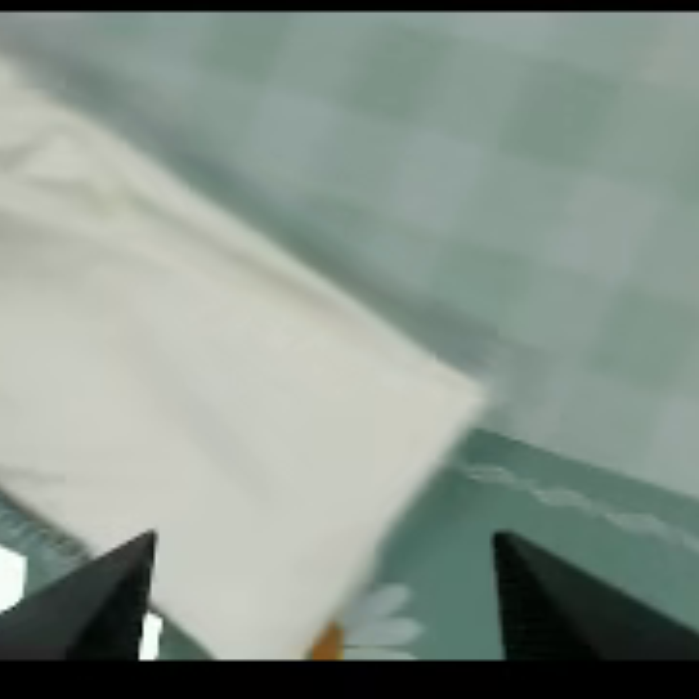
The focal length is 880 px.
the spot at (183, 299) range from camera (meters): 0.449
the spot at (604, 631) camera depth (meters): 0.143
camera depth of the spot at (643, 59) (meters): 0.361
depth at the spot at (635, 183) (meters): 0.371
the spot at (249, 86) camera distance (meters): 0.426
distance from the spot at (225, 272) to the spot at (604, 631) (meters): 0.327
